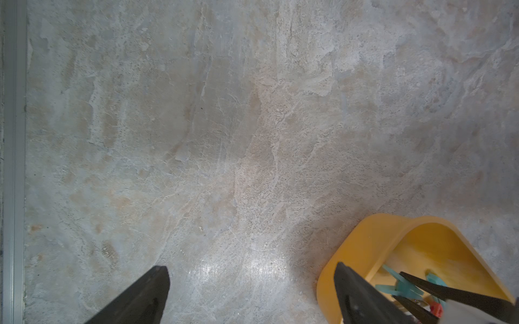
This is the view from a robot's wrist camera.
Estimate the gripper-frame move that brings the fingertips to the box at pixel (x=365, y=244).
right by 4.5 in, down by 2.5 in and forward by 2.8 in
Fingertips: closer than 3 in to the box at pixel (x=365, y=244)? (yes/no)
no
